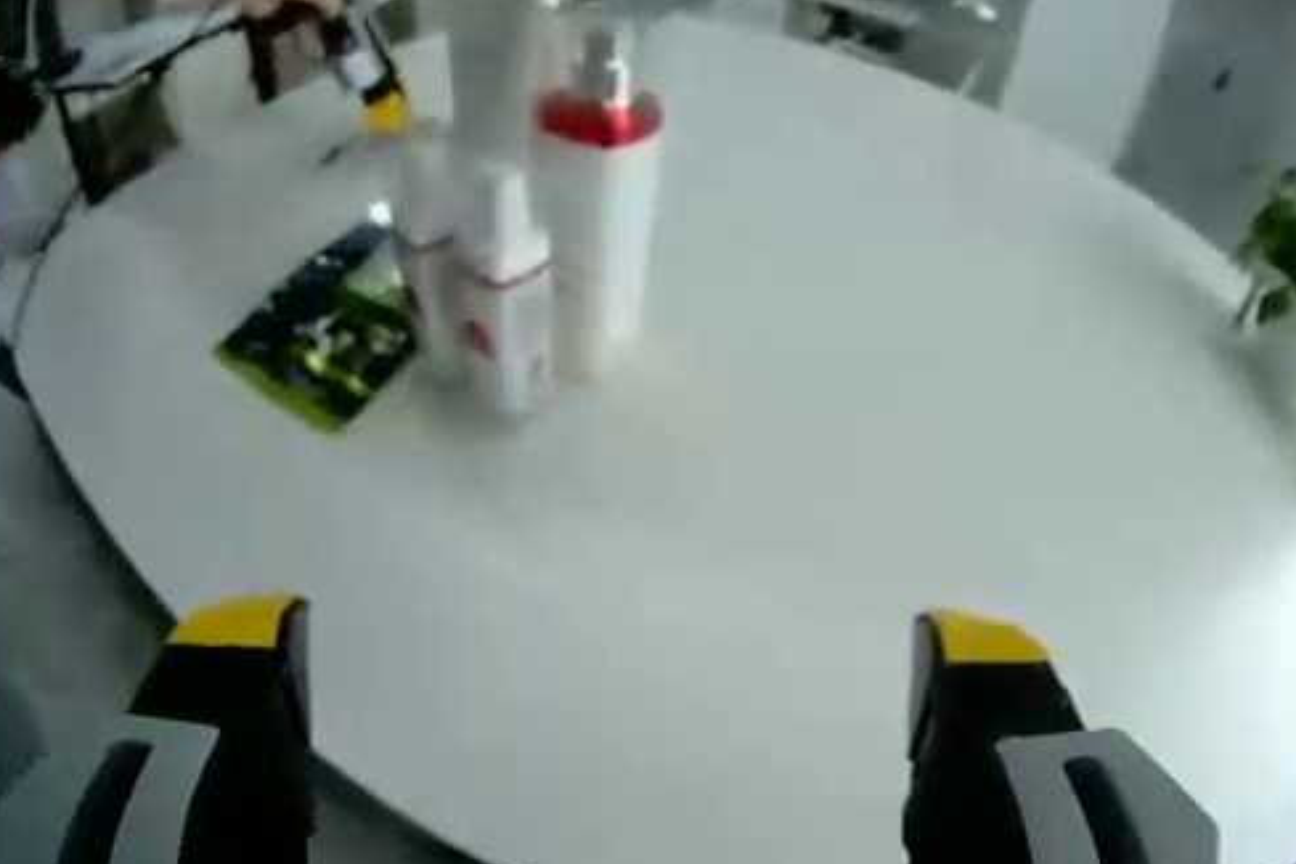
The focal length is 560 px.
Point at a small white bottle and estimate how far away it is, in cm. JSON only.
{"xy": [502, 247], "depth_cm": 18.2}
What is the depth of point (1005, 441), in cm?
24.6
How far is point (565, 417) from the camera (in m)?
0.250
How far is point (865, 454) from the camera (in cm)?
24.0
